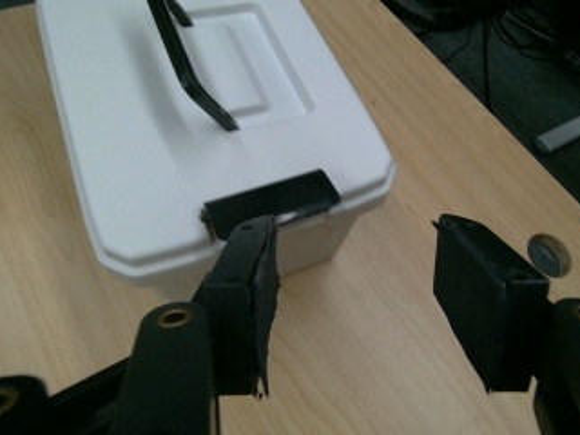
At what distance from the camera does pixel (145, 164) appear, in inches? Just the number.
8.7
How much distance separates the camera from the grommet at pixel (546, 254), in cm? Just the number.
39.0
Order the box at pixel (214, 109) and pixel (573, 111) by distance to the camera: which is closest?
box at pixel (214, 109)
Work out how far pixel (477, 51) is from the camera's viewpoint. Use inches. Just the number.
59.7
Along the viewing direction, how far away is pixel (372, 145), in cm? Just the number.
24.3
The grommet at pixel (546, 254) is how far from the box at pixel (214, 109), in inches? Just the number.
14.5
